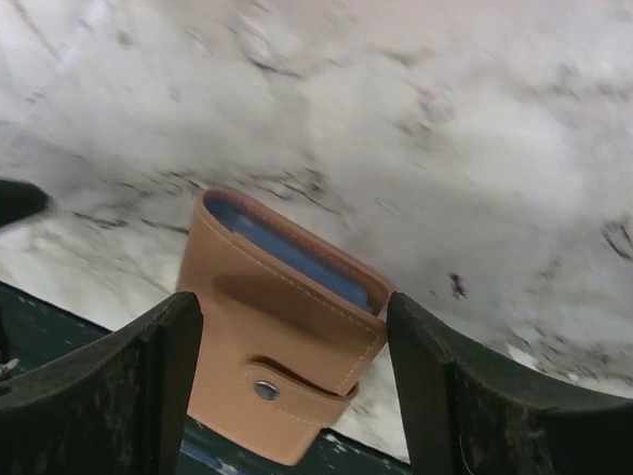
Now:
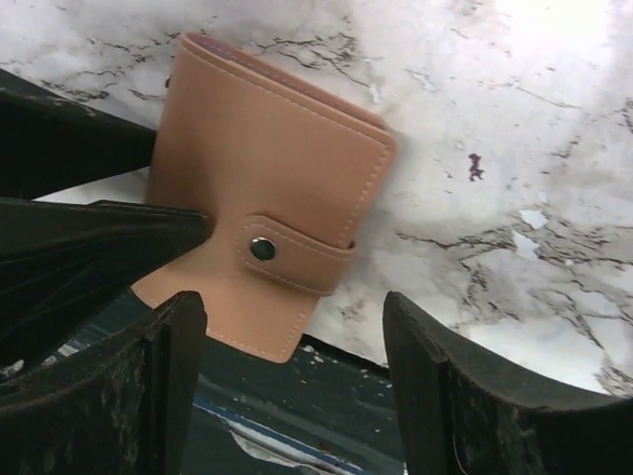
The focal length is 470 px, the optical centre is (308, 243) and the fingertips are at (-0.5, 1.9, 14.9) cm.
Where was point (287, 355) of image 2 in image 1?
[298, 459]
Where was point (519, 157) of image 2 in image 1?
[500, 276]
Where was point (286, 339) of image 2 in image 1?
[294, 449]
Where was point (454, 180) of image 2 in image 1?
[437, 297]
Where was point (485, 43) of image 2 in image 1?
[447, 174]
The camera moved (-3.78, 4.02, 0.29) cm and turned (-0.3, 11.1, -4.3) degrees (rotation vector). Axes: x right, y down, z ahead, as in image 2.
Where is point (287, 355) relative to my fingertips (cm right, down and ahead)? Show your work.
In image 1: (298, 459)
Lens distortion: small
With the camera's turn undone = (298, 459) rotated by (0.3, -11.1, 4.3) degrees = (189, 457)
Shift in y = 457 - 355 = 102 px
Pixels from centre = 457 - 243 = 214 px
Depth = (focal length * move down - pixels from centre * move ahead) / shift = (470 * 4.02 - 214 * 0.29) / 102 = (1889.4 - 62.06) / 102 = 1827.34 / 102 = 17.9 cm
Right of the camera = (x - centre x) * depth / focal length = (287 - 308) * 17.9 / 470 = -0.8 cm
Down from the camera = (y - centre y) * depth / focal length = (355 - 243) * 17.9 / 470 = 4.3 cm
Offset = (right, down, depth) - fingertips = (-0.8, 4.3, 17.9) - (-0.5, 1.9, 14.9) = (-0.3, 2.4, 3.0) cm
Would closing now pinch that exact spot? no
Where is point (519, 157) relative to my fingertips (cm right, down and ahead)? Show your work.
In image 1: (500, 276)
Lens distortion: small
With the camera's turn undone = (500, 276) rotated by (0.3, -11.1, 4.3) degrees = (398, 282)
Shift in y = 282 - 157 = 125 px
Pixels from centre = 282 - 243 = 39 px
Depth = (focal length * move down - pixels from centre * move ahead) / shift = (470 * 4.02 - 39 * 0.29) / 125 = (1889.4 - 11.31) / 125 = 1878.09 / 125 = 15.0 cm
Right of the camera = (x - centre x) * depth / focal length = (519 - 308) * 15.0 / 470 = 6.7 cm
Down from the camera = (y - centre y) * depth / focal length = (157 - 243) * 15.0 / 470 = -2.7 cm
Offset = (right, down, depth) - fingertips = (6.7, -2.7, 15.0) - (-0.5, 1.9, 14.9) = (7.2, -4.6, 0.1) cm
Would closing now pinch that exact spot? no
